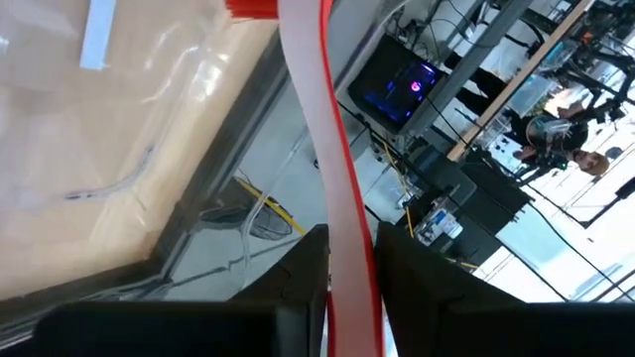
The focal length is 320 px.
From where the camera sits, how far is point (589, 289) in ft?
9.008

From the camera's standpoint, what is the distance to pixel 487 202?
2.458m

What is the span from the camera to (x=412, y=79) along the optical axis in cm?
202.1

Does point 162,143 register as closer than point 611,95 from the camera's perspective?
Yes

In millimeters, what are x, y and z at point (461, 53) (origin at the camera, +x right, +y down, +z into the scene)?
(1052, -934, 2331)

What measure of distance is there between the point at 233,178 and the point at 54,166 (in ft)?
0.411

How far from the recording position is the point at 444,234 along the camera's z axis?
230.2 cm

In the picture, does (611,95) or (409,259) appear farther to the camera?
(611,95)

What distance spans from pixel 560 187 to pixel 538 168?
0.276m

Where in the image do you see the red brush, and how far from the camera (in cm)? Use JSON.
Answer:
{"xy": [322, 149], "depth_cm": 9.8}

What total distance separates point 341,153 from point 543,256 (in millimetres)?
3480

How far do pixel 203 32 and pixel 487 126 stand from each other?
7.454 ft

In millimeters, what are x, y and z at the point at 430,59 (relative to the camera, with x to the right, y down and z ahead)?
(831, -903, 2370)

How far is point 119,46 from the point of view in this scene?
0.152 metres

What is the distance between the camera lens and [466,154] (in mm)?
2338

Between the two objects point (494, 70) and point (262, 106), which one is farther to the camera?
point (494, 70)

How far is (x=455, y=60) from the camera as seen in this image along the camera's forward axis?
2.337 metres

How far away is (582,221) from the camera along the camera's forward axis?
2.571 metres
